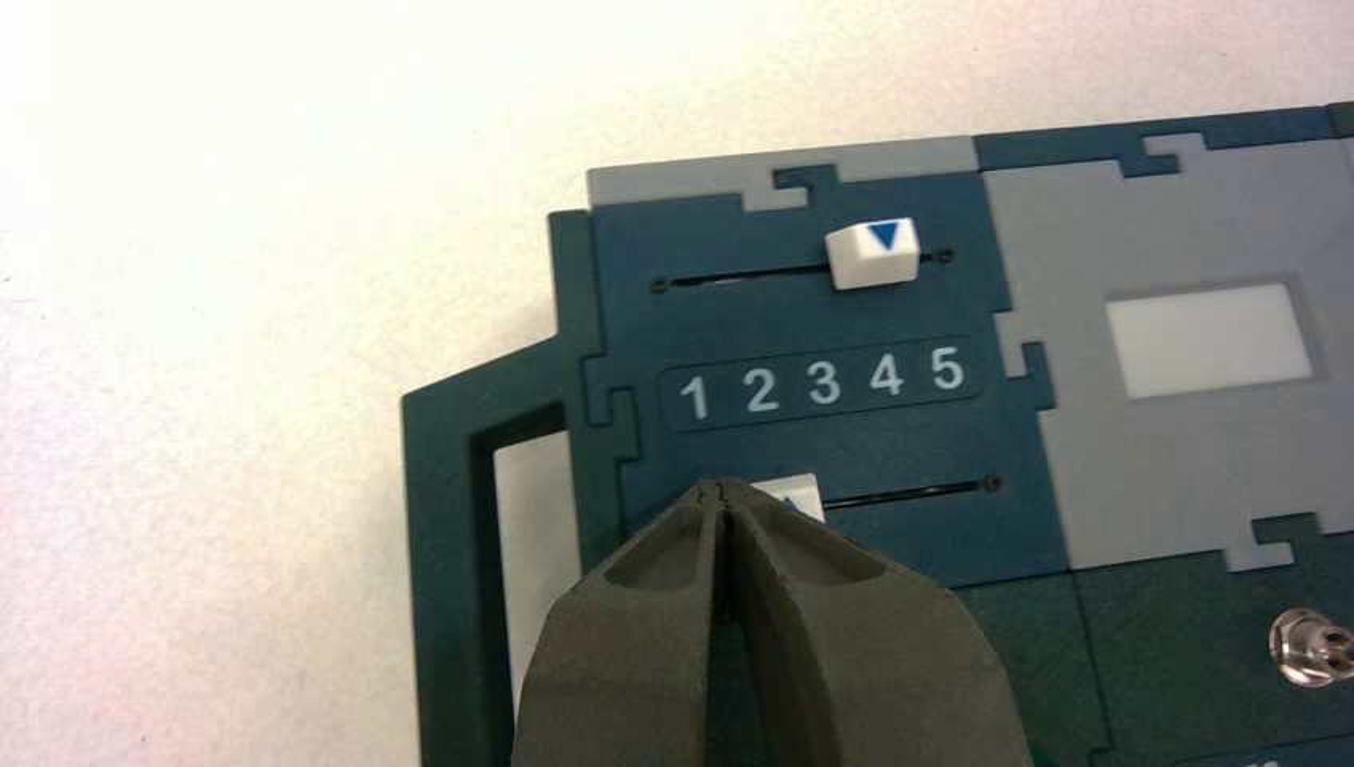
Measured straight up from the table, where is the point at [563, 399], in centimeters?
approx. 8.8 centimetres
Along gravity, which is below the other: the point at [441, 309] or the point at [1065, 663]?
the point at [441, 309]
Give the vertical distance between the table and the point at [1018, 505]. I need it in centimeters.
approx. 8.9 centimetres
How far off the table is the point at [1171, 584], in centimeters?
approx. 8.9 centimetres
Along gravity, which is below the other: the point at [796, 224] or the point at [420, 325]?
the point at [420, 325]
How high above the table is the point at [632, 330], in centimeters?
approx. 8.8 centimetres
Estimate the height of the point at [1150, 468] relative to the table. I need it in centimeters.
approx. 8.8 centimetres
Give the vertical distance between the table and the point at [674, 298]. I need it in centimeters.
approx. 8.8 centimetres
